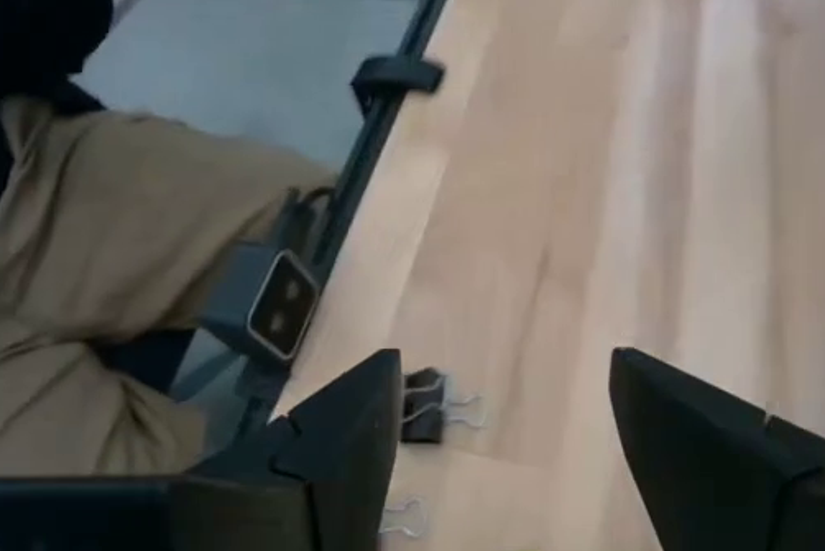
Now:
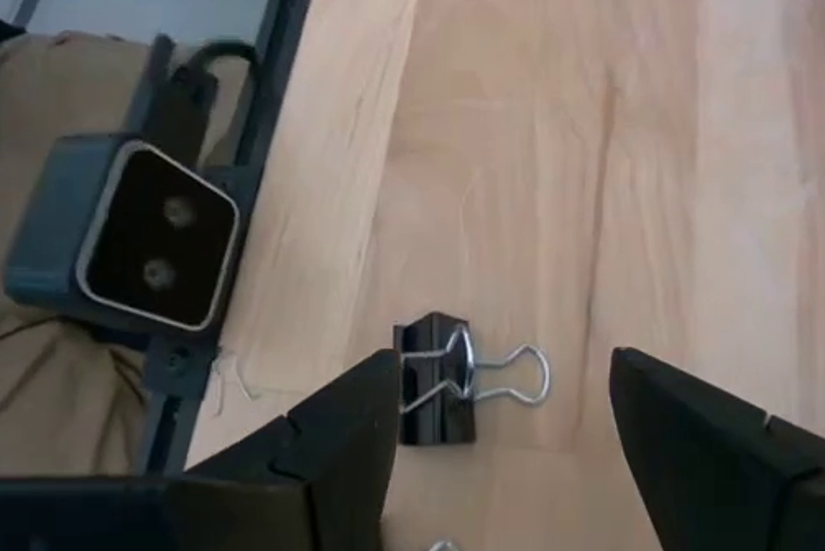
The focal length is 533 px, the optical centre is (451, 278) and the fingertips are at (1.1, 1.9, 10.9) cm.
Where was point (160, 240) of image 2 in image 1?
[281, 305]
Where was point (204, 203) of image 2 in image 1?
[303, 286]
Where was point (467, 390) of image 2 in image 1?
[442, 410]
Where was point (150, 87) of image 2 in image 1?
[285, 217]
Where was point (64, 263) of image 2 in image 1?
[244, 310]
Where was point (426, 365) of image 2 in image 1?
[419, 397]
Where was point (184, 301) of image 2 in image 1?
[283, 341]
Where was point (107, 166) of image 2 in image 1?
[270, 263]
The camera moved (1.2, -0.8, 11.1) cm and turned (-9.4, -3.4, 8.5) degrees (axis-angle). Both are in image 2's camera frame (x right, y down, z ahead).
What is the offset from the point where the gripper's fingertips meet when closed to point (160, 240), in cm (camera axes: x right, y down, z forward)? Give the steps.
In image 1: (281, 305)
Lens distortion: small
With the camera's turn undone = (281, 305) rotated by (9.4, 3.4, -8.5) degrees = (314, 240)
Shift in x = 314 − 160 = 154 px
Pixels from centre = 314 − 451 = -137 px
Depth = (focal length × move right − pixels from centre × move ahead) ÷ shift = (533 × 1.2 − (-137) × 11.1) ÷ 154 = (639.6 − (-1520.7)) ÷ 154 = 2160.3 ÷ 154 = 14.0 cm
Right of the camera = (x − centre x) × depth ÷ focal length = (160 − 451) × 14.0 ÷ 533 = -7.6 cm
Down from the camera = (y − centre y) × depth ÷ focal length = (240 − 278) × 14.0 ÷ 533 = -1.0 cm
Offset = (right, down, depth) − fingertips = (-7.6, -1.0, 14.0) − (1.1, 1.9, 10.9) = (-8.7, -2.9, 3.1) cm
Would closing now pinch that exact spot? no
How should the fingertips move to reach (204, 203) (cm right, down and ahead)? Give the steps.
In image 1: (303, 286)
Lens distortion: small
With the camera's turn undone = (303, 286) rotated by (9.4, 3.4, -8.5) degrees = (332, 218)
Shift in x = 332 − 204 = 128 px
Pixels from centre = 332 − 451 = -119 px
Depth = (focal length × move right − pixels from centre × move ahead) ÷ shift = (533 × 1.2 − (-119) × 11.1) ÷ 128 = (639.6 − (-1320.9)) ÷ 128 = 1960.5 ÷ 128 = 15.3 cm
Right of the camera = (x − centre x) × depth ÷ focal length = (204 − 451) × 15.3 ÷ 533 = -7.1 cm
Down from the camera = (y − centre y) × depth ÷ focal length = (203 − 278) × 15.3 ÷ 533 = -2.2 cm
Offset = (right, down, depth) − fingertips = (-7.1, -2.2, 15.3) − (1.1, 1.9, 10.9) = (-8.2, -4.1, 4.4) cm
Would closing now pinch that exact spot? no
